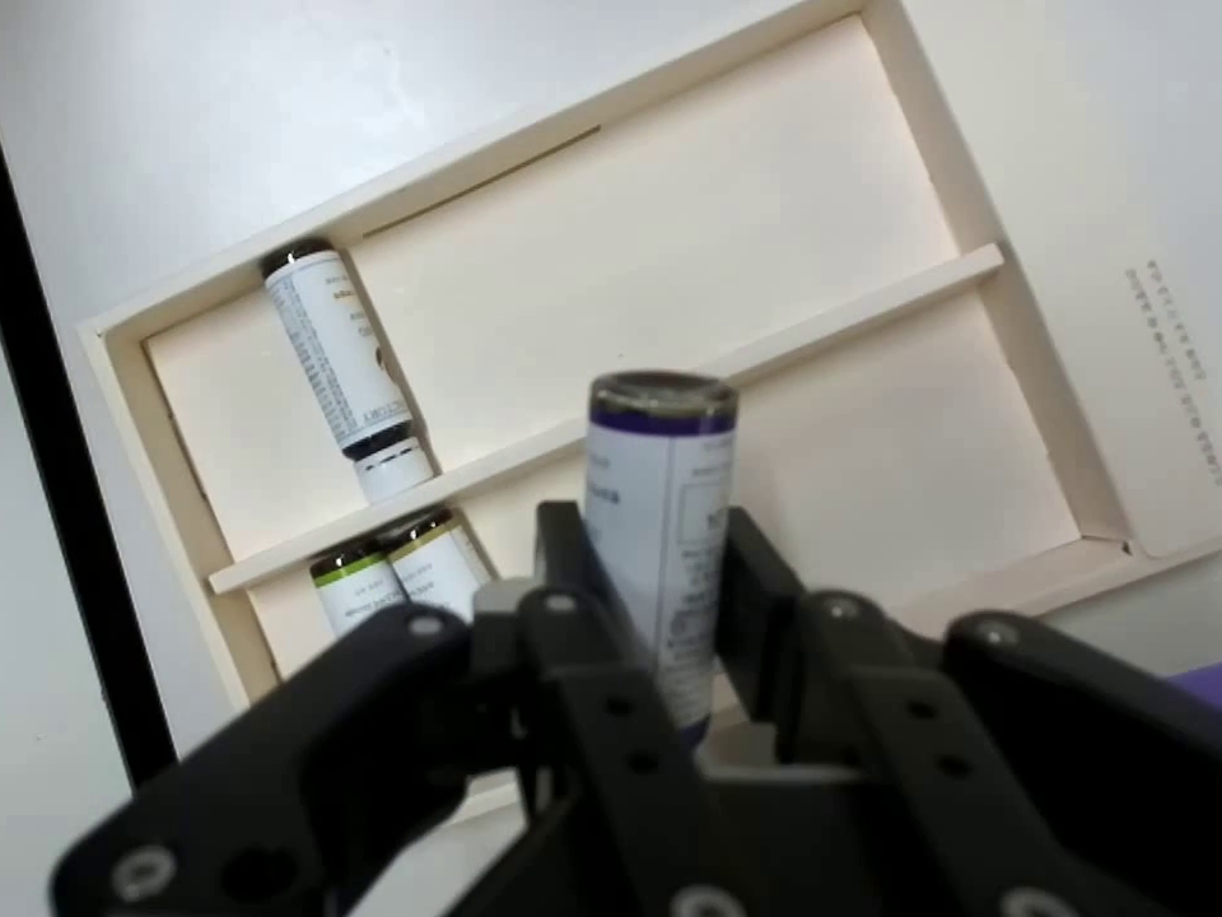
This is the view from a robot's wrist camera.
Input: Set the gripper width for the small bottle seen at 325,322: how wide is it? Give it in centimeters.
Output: 2.4 centimeters
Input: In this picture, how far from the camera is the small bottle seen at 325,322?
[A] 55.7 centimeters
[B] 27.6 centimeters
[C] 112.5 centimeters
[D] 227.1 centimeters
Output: [B] 27.6 centimeters
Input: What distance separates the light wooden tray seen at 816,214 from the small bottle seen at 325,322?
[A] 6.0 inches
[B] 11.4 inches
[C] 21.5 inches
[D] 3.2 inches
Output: [A] 6.0 inches
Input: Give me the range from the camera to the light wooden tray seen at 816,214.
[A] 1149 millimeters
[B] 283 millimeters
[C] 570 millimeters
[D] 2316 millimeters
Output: [B] 283 millimeters
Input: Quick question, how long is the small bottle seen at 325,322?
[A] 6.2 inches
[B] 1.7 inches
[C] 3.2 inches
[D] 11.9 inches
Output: [C] 3.2 inches
